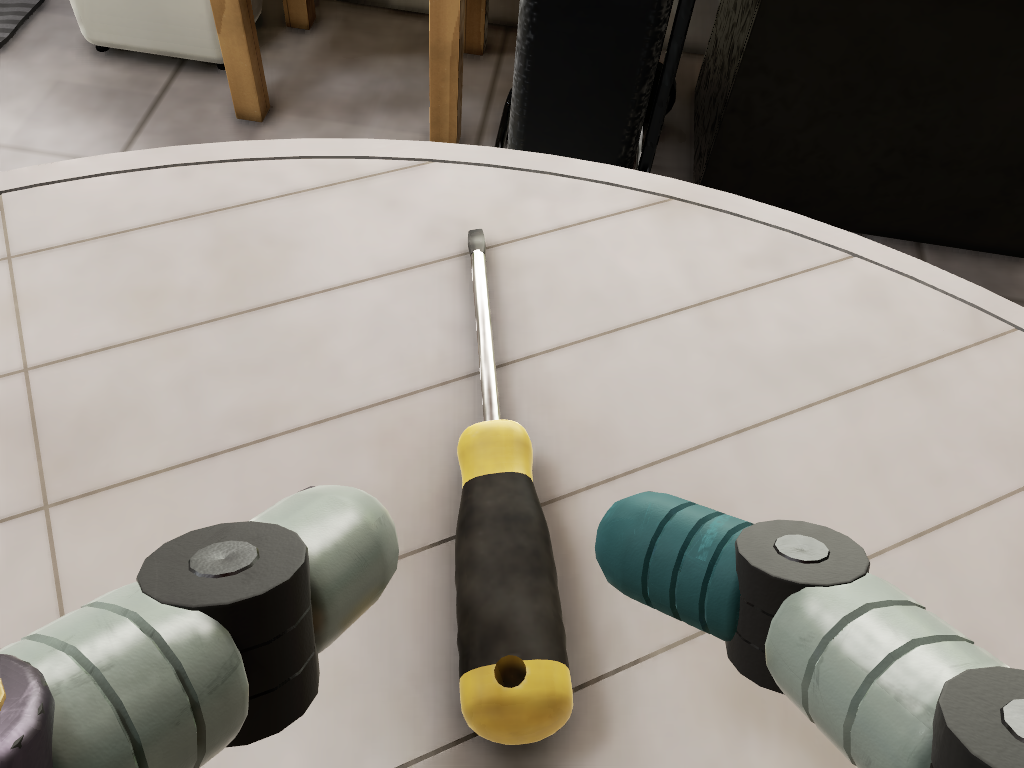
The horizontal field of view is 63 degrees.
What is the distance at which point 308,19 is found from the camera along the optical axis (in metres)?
1.70

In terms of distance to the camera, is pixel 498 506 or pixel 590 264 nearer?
pixel 498 506

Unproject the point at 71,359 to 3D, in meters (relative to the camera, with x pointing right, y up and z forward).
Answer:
(-0.168, 0.009, 0.319)

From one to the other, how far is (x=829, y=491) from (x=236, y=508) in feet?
0.70

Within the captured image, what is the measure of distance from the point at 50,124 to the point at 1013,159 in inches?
63.95

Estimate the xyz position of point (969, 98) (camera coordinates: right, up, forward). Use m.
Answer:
(0.682, 0.426, 1.250)

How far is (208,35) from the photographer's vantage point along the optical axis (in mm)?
1549

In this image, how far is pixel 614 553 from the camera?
18.7 centimetres

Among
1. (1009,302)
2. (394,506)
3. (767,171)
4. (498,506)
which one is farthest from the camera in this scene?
(767,171)

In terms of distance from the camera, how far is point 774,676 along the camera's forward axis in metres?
0.16

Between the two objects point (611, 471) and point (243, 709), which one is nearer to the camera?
point (243, 709)

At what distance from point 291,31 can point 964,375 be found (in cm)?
167.0

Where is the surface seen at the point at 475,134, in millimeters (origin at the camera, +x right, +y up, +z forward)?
(-68, 465, 1564)

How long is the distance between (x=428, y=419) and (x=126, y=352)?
12.0 cm

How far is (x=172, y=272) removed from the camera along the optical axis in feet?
1.14

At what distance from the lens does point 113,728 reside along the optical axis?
0.420 ft

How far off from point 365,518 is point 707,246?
0.816ft

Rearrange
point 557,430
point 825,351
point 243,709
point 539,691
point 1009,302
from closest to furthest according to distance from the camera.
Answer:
point 243,709 → point 539,691 → point 557,430 → point 825,351 → point 1009,302

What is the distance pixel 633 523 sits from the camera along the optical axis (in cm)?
18.6

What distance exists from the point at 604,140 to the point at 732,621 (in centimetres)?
122.7

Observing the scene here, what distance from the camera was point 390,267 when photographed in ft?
1.18

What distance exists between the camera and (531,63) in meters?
1.23
